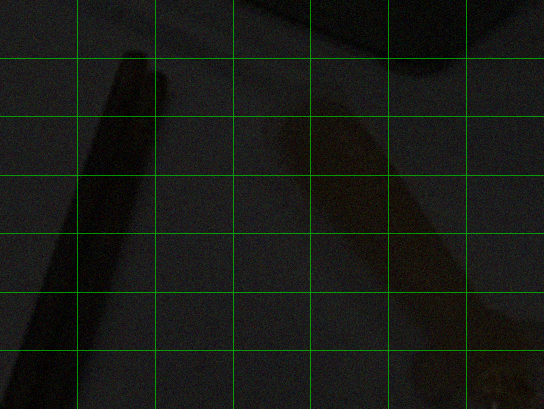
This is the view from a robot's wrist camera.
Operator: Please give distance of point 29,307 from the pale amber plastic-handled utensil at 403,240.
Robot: Roughly 7.7 cm.
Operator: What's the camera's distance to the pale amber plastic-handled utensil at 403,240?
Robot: Roughly 18.0 cm.
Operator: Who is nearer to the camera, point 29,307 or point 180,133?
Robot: Point 29,307.
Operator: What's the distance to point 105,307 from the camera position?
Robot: Roughly 17.8 cm.
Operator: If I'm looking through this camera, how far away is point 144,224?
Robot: Roughly 19.6 cm.
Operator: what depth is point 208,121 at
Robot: Roughly 22.5 cm.
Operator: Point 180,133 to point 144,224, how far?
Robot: Roughly 3.4 cm.
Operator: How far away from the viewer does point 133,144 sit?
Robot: Roughly 21.2 cm.
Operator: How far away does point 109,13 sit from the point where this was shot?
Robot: Roughly 26.4 cm.
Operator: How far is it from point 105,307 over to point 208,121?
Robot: Roughly 6.6 cm.
